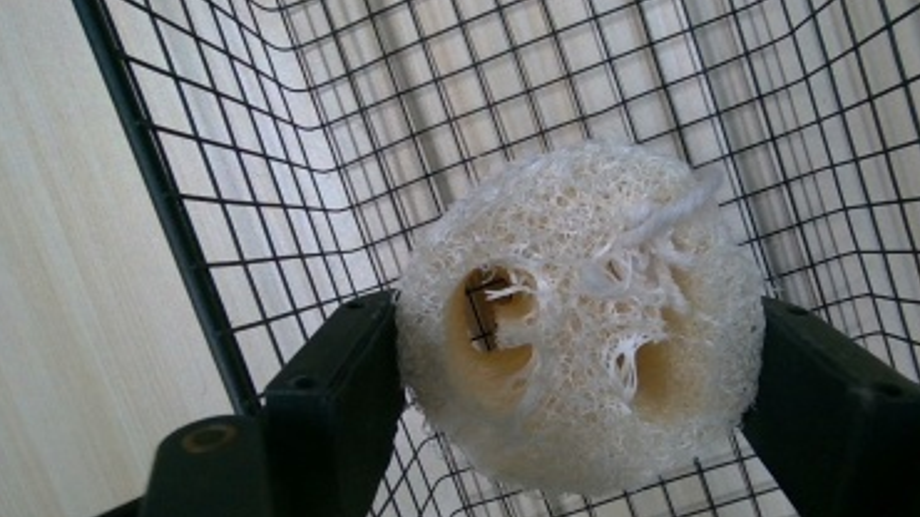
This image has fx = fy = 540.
Left/right direction to push the loofah sponge to the basket seen at (326, 105): left.
The basket seen at (326, 105) is the target; the vertical direction the loofah sponge needs to travel in the image is up.
toward the basket seen at (326, 105), the camera-relative depth direction for the loofah sponge: farther
